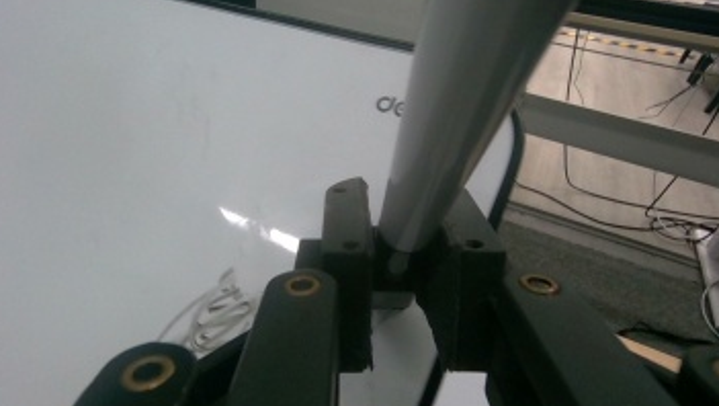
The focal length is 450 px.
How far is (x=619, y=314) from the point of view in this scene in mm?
1285

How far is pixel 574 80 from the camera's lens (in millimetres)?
2071

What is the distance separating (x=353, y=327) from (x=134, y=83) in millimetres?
137

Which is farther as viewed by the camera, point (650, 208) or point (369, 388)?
point (650, 208)

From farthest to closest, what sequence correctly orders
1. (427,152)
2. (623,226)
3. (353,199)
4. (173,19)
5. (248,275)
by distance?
(623,226) → (173,19) → (248,275) → (353,199) → (427,152)

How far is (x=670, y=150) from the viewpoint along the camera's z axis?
1407 mm

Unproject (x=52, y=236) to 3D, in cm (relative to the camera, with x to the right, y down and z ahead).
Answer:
(-10.5, 1.2, 15.0)

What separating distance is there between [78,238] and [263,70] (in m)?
0.084

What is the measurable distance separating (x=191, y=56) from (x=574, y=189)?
1855 mm

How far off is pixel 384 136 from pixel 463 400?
0.218 meters

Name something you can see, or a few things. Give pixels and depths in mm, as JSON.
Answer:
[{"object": "marker", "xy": [474, 76], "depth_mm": 47}]

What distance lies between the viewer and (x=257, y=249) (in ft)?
0.433

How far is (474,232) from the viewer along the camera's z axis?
81 millimetres

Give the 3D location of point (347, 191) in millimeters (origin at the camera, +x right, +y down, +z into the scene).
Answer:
(-3, -3, 99)

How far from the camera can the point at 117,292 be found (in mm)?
137

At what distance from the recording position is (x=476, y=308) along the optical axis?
0.077 m

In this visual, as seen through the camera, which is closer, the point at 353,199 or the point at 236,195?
the point at 353,199

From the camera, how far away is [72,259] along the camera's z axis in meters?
0.145
